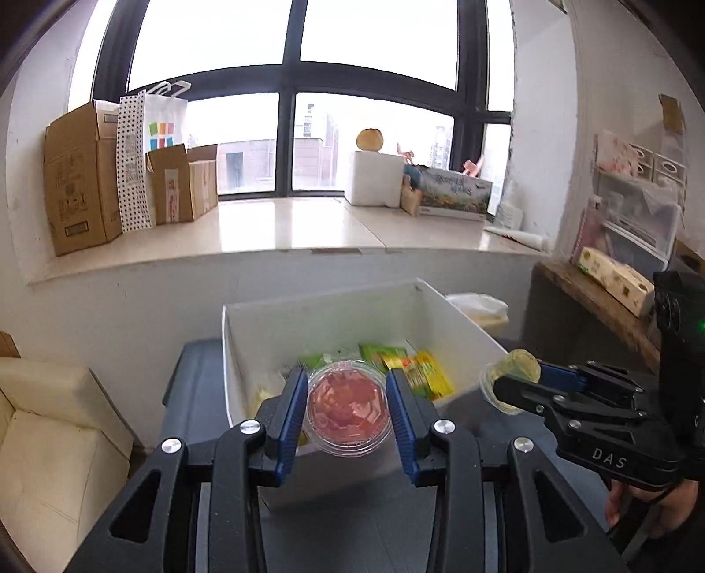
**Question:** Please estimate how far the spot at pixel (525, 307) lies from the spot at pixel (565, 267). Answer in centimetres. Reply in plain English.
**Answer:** 18.2cm or so.

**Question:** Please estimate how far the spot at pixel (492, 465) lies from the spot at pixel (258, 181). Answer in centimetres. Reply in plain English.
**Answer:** 102.3cm or so.

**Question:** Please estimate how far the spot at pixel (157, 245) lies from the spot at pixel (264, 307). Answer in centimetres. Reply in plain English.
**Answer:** 34.9cm or so.

